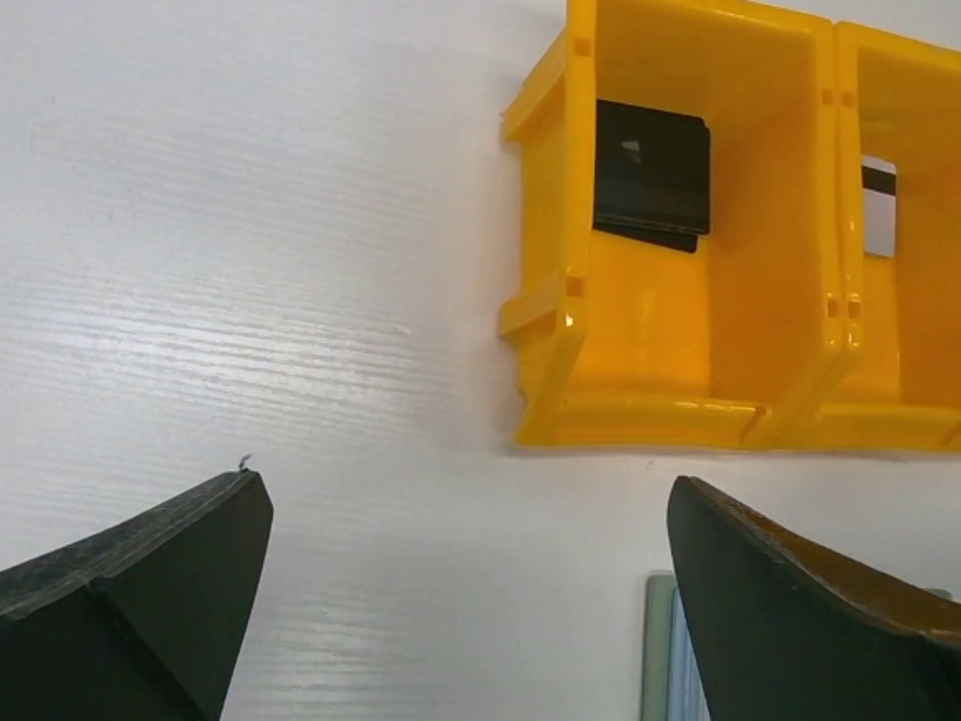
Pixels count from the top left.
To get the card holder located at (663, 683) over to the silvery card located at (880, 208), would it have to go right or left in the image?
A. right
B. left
A.
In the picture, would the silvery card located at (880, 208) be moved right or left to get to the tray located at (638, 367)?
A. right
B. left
B.
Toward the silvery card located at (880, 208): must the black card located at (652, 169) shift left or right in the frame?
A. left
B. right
B.
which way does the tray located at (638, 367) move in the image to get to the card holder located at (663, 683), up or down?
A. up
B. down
B.
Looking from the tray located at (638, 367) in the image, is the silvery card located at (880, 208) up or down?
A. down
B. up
B.
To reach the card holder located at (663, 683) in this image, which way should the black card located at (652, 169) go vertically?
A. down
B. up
A.
